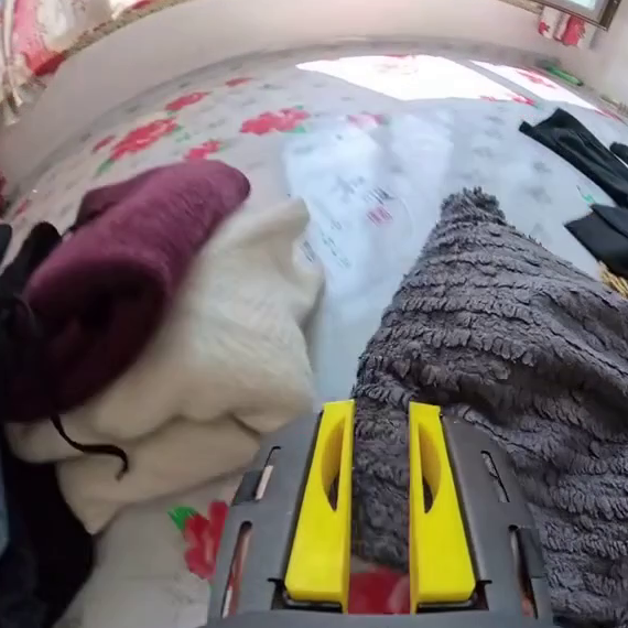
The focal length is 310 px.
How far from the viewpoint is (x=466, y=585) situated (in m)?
0.042

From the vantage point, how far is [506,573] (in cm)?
4.1

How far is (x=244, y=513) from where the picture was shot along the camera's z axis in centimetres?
6.9

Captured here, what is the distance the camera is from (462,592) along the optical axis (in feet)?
0.134

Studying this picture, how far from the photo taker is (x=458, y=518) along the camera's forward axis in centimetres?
5.8

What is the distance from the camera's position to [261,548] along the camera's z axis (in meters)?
0.059

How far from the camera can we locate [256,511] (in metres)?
0.069

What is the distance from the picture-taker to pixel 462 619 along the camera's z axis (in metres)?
0.031

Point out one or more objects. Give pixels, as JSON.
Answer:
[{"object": "dark gray pajama pants", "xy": [538, 385]}, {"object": "flowered bed sheet", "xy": [371, 143]}]
